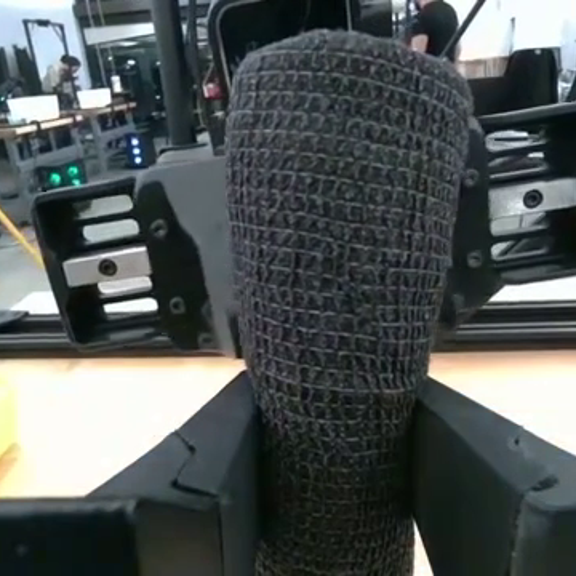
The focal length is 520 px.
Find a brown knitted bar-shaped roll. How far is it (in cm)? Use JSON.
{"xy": [349, 106], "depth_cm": 7.5}
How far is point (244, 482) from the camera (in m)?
0.073
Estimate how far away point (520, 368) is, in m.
0.480
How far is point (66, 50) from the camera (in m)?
4.995
